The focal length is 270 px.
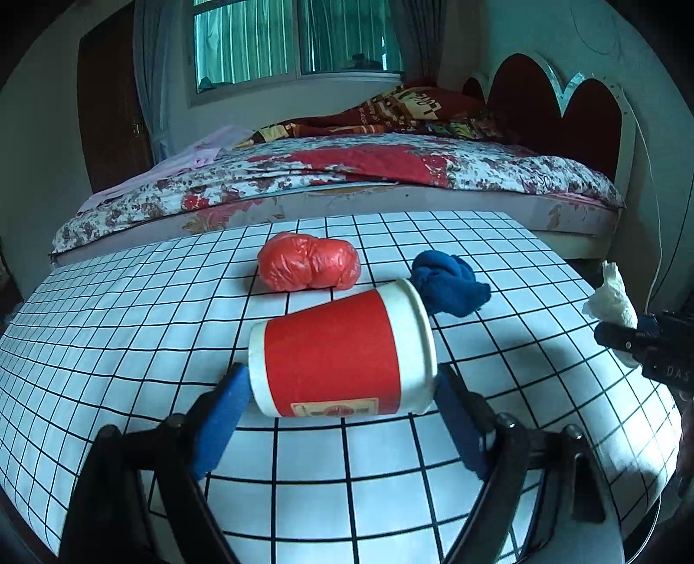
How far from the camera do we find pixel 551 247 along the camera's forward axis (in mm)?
577

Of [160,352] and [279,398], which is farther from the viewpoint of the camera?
[160,352]

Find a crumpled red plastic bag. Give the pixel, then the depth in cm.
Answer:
(310, 260), 24.7 cm

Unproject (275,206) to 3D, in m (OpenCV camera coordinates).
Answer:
(-0.119, -0.167, 0.468)

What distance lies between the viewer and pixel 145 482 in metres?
0.114

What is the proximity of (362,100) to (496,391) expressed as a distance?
1902mm

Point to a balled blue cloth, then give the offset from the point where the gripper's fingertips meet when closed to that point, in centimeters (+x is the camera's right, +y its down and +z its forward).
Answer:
(451, 282), offset (8.8, -4.5, 6.2)

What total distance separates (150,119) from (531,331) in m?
2.172

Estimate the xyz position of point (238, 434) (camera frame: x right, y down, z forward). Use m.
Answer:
(-0.068, 0.094, 0.153)

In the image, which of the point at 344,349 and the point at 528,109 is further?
the point at 528,109

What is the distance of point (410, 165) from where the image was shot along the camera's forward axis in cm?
46.1

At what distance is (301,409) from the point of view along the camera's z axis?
0.112 m

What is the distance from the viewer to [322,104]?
1446mm

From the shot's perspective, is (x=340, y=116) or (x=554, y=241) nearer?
(x=554, y=241)

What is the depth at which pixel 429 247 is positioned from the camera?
0.328 m

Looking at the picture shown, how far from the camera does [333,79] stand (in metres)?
1.364

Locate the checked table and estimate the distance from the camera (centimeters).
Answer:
(130,326), 24.2 centimeters

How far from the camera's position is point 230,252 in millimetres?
358

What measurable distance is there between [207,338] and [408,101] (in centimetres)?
138.4

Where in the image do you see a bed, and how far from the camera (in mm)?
(347, 174), 456 mm

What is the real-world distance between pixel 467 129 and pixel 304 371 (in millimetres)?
1348
